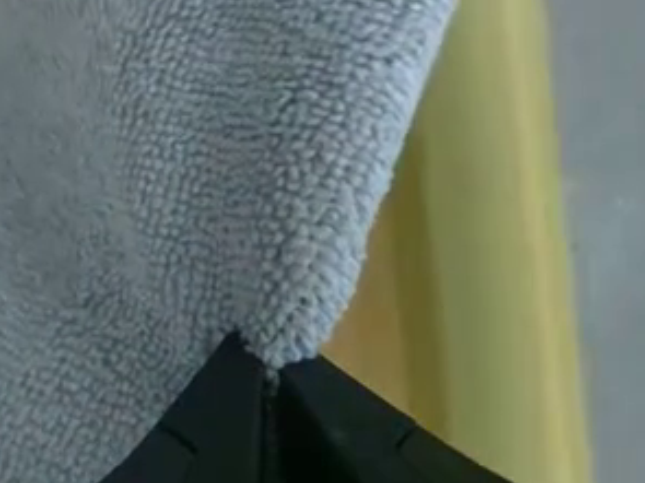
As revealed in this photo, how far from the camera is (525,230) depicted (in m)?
0.170

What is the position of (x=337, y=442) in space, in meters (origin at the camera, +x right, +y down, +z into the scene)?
(0.001, 0.020, 0.073)

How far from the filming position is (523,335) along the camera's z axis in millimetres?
167

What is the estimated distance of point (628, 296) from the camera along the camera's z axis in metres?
1.181

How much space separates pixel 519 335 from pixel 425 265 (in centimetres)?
3.4

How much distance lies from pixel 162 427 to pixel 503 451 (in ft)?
0.392

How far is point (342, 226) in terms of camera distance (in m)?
0.105

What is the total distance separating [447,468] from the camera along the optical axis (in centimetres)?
6.9

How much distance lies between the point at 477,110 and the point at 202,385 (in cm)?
11.3

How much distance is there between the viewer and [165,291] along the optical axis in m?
0.119

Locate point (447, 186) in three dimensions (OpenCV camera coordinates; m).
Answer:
(0.029, -0.013, 0.177)

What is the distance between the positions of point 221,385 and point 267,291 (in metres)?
0.022

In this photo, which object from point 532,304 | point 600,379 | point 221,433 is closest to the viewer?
point 221,433

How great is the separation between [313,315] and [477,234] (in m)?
0.083

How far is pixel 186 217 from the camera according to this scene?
11.6cm

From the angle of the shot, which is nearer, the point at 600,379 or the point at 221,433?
the point at 221,433

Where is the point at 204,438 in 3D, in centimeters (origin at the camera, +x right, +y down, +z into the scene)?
(-1.2, 2.0, 7.1)

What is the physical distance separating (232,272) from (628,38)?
4.060 ft

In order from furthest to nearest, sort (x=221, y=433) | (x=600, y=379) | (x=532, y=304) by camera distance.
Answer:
(x=600, y=379), (x=532, y=304), (x=221, y=433)

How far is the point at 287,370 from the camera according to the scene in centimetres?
9.3

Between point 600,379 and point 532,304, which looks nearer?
point 532,304

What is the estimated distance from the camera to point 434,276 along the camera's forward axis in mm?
189
